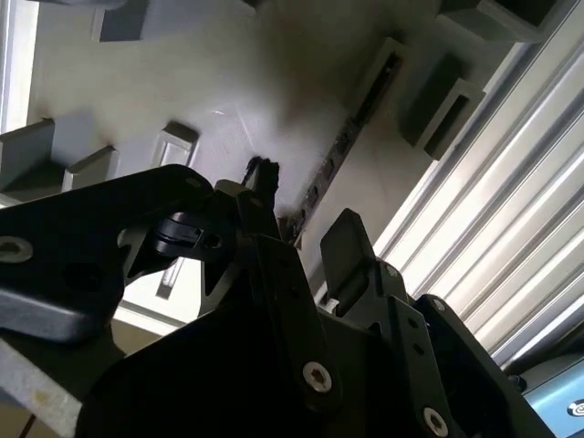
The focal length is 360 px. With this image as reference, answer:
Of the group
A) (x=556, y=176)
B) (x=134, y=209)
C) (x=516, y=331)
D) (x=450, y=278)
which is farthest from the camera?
(x=516, y=331)

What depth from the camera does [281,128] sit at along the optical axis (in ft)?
0.615

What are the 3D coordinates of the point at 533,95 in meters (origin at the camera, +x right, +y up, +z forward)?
(0.125, 0.063, 0.184)

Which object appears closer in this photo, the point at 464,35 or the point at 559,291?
the point at 464,35

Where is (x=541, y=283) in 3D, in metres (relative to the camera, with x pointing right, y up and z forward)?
(0.168, -0.044, 0.239)

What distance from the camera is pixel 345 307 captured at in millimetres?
124

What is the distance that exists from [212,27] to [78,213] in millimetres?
126

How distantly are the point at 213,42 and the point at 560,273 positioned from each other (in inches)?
9.96

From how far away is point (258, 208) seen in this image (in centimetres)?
11.4

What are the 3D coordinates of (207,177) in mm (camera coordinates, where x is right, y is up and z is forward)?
(-47, 23, 201)

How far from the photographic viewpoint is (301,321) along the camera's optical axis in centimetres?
7.3

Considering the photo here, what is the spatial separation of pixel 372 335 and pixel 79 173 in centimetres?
15.3

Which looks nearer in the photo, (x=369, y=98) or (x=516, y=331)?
(x=369, y=98)

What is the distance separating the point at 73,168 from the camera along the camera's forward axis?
0.168m

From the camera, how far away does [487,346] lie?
26.9 centimetres

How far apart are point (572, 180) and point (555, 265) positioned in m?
0.060

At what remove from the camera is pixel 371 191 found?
203mm

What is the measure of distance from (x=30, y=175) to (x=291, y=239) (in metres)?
0.142

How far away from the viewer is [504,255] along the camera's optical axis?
230 mm

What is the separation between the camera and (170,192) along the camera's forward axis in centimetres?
9.8

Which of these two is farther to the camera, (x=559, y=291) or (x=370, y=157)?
(x=559, y=291)

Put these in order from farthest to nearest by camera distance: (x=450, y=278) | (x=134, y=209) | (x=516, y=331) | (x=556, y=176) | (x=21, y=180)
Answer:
(x=516, y=331), (x=450, y=278), (x=556, y=176), (x=21, y=180), (x=134, y=209)

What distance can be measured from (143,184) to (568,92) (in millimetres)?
208
